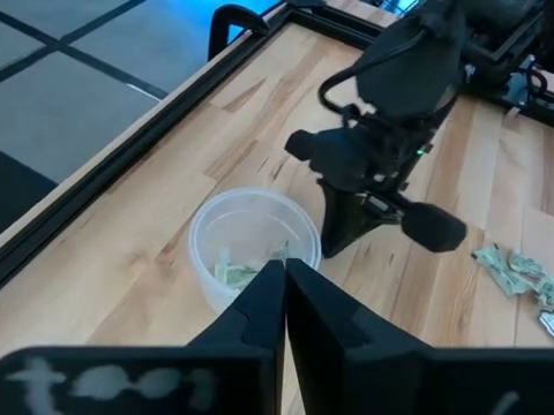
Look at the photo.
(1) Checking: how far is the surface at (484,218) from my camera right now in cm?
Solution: 48.4 cm
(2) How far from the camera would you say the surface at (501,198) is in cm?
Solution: 51.2 cm
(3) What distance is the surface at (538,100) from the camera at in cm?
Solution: 64.3 cm
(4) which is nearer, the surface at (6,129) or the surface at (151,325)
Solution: The surface at (151,325)
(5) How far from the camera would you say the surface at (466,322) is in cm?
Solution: 38.8 cm
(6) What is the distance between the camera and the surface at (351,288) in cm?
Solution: 38.5 cm
